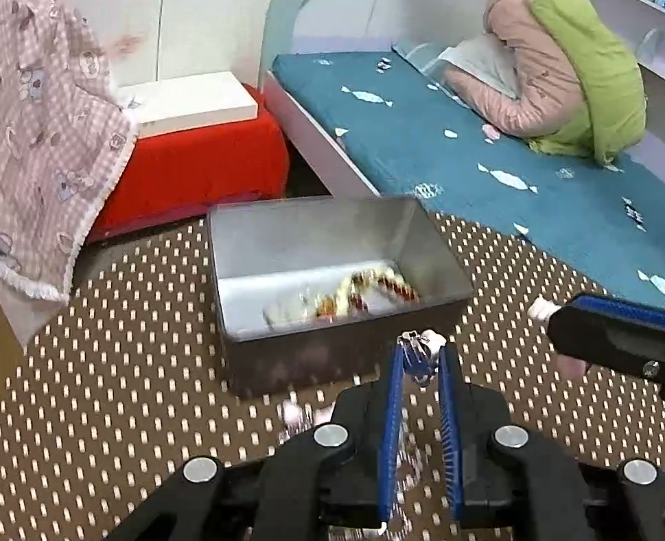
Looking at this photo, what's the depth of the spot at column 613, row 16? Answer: Around 117.0 cm.
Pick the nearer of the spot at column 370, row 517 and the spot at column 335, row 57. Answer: The spot at column 370, row 517.
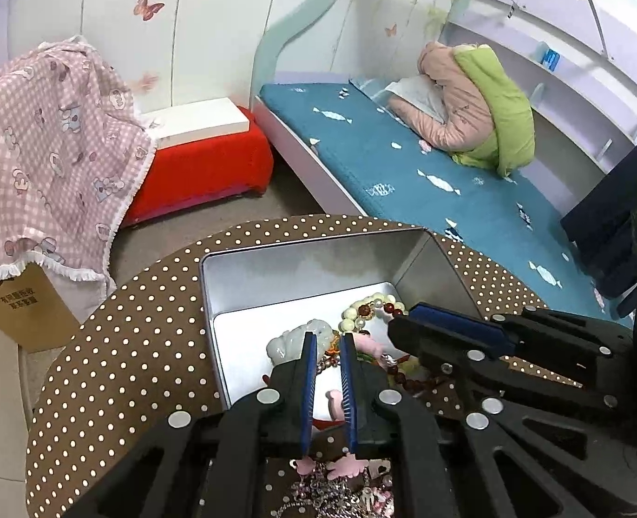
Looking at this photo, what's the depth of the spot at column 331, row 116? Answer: Around 106.0 cm.
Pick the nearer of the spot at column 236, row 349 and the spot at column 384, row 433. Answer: The spot at column 384, row 433.
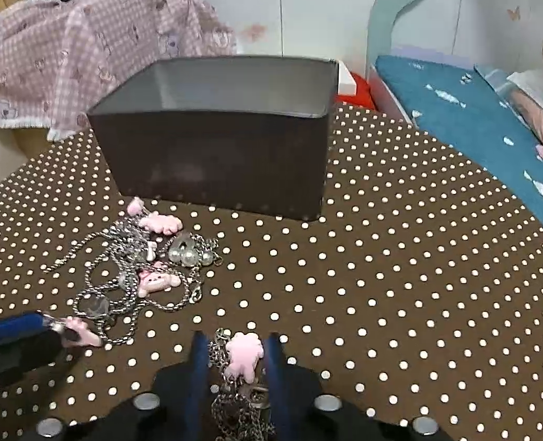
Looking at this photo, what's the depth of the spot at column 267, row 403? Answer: Around 11.5 cm.
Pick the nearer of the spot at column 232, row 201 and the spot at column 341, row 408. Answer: The spot at column 341, row 408.
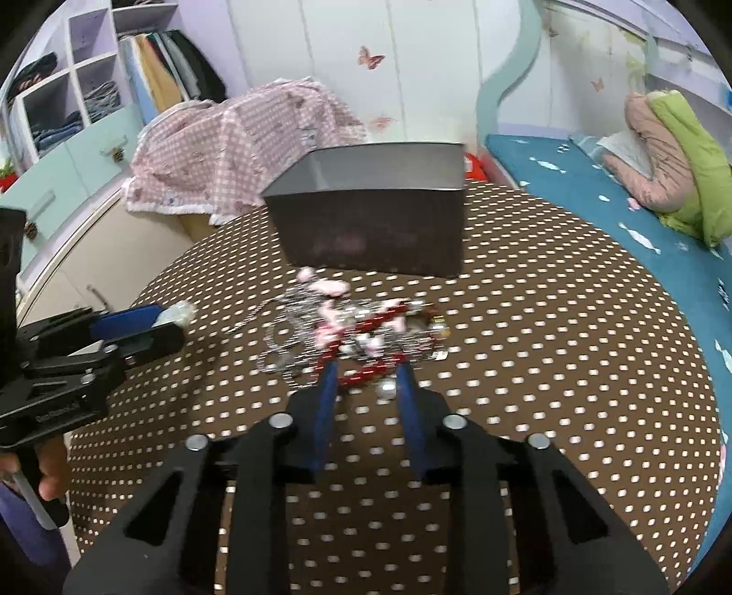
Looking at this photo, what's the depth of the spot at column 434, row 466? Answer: Around 6.2 cm.
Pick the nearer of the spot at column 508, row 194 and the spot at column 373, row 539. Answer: The spot at column 373, row 539.
